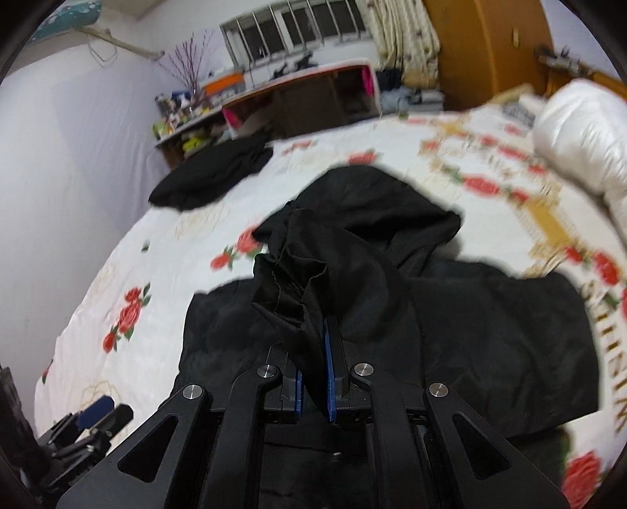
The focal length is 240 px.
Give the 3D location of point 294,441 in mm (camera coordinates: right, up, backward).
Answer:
(-16, -162, -173)

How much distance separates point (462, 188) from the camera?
429 millimetres

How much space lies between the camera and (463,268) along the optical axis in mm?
251

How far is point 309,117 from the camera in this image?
4.683 ft

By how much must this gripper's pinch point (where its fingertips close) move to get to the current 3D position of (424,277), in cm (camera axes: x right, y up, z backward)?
(13.2, 2.0, -13.4)

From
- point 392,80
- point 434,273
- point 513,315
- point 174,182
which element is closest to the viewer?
point 513,315

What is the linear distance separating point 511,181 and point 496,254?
0.283 metres

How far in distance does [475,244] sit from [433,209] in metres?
0.098

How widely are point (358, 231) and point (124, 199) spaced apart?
155.2 centimetres

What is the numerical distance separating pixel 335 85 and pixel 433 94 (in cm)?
62.8

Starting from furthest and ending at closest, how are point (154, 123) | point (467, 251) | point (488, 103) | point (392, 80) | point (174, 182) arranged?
point (154, 123), point (392, 80), point (488, 103), point (174, 182), point (467, 251)

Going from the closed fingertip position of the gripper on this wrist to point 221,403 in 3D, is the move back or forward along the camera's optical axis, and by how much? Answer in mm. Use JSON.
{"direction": "back", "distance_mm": 66}

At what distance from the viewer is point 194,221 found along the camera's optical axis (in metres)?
0.638

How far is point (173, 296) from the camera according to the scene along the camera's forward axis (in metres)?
0.427

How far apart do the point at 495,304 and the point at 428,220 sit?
160mm

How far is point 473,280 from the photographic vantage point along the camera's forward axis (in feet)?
0.724

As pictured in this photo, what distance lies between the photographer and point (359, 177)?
396 millimetres

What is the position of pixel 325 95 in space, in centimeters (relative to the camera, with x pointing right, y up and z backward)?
(9.2, 111.1, -132.0)

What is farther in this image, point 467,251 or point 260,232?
point 260,232

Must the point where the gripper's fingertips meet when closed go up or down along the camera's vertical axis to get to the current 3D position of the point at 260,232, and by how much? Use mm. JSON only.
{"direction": "up", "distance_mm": 87}

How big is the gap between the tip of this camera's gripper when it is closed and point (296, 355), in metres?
0.045

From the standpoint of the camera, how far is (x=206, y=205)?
69.6 cm

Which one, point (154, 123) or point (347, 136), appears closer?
point (347, 136)

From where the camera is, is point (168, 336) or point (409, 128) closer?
point (168, 336)

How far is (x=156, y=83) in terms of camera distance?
1.258 m

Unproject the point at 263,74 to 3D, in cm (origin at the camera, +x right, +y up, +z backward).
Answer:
(-37.0, 144.0, -139.9)

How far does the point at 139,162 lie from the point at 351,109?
4.879ft
